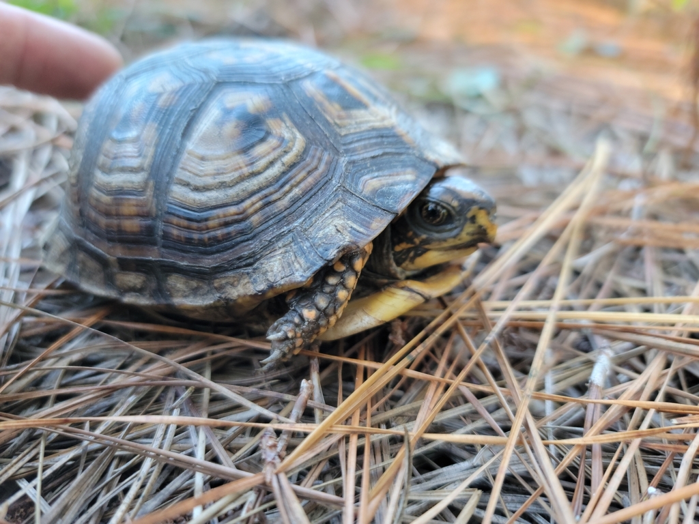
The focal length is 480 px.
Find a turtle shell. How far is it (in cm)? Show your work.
Location: (234, 173)
Endpoints: (58, 224), (421, 128)
Size in pixels = √((421 - 58)² + (224 - 128)²) = 375 px
True size ≈ 7.6 cm
Depth = focal length · true size / size in pixels = 480 · 7.6 / 375 = 9.7 cm
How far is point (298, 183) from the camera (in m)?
0.094
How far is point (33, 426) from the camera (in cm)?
7.9
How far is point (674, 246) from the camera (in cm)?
11.8
